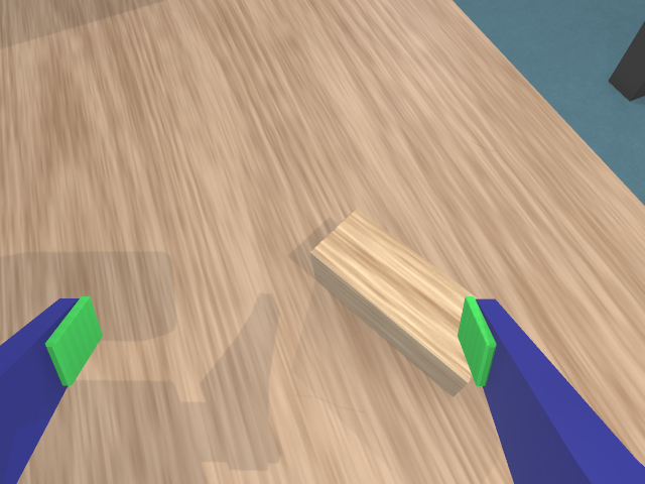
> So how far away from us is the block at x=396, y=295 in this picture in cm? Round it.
Around 22 cm
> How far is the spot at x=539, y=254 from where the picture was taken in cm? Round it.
Around 26 cm
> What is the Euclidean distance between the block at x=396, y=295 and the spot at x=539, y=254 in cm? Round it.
Around 10 cm
